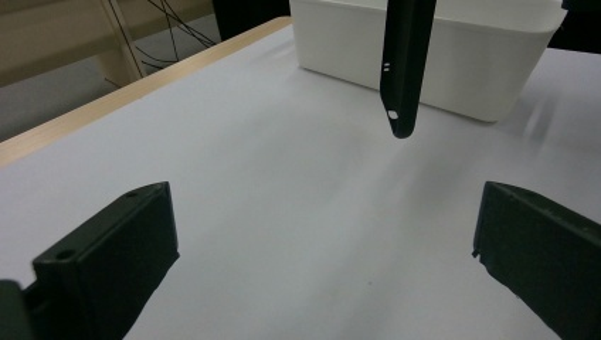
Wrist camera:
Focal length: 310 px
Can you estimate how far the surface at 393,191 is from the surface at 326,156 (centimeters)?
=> 7.2 cm
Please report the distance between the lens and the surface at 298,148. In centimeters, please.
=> 30.8 cm
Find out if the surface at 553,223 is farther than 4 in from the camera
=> no
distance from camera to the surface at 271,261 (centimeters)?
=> 21.6 cm
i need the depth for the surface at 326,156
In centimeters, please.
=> 29.6 cm
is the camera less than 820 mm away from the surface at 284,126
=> yes
